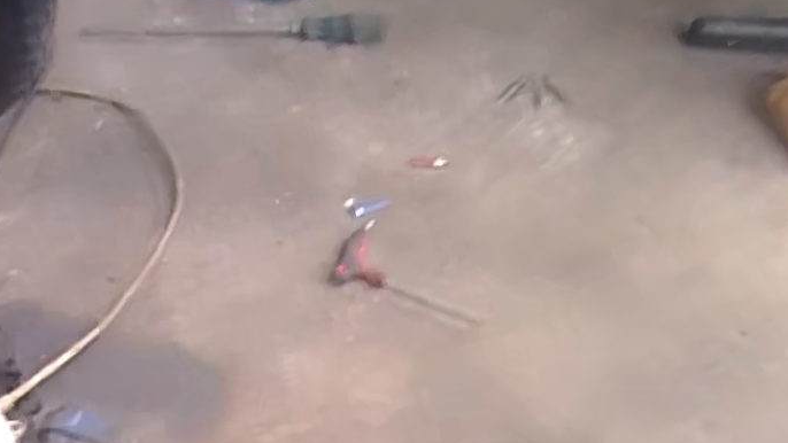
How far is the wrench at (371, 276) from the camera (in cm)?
68.4
